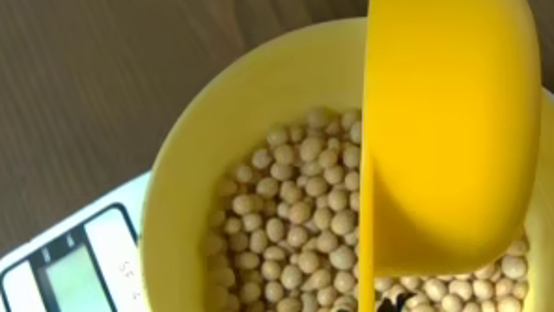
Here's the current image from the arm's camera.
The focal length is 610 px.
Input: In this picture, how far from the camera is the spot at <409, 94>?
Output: around 3.6 inches
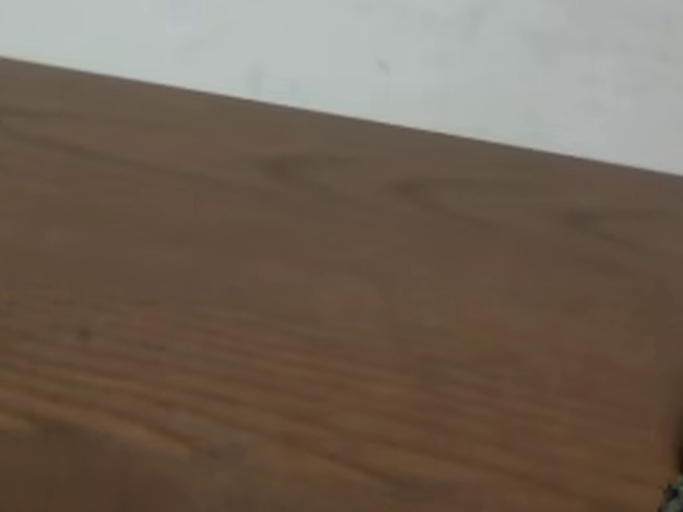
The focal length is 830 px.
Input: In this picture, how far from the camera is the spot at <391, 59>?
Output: around 23.3 inches
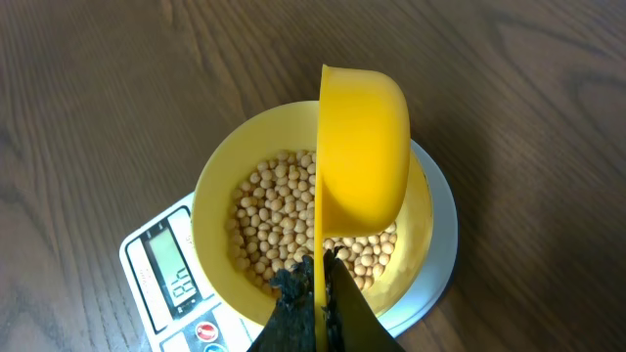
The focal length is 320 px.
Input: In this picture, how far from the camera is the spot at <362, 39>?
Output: around 11.8 inches
